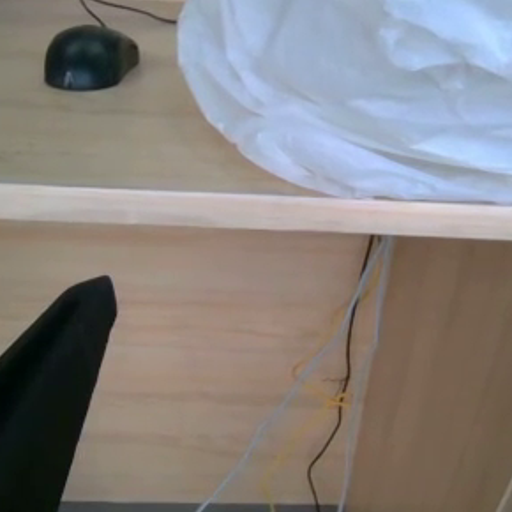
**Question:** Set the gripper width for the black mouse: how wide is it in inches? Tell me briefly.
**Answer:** Close to 2.6 in.

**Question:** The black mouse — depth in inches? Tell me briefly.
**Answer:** About 14.9 in.

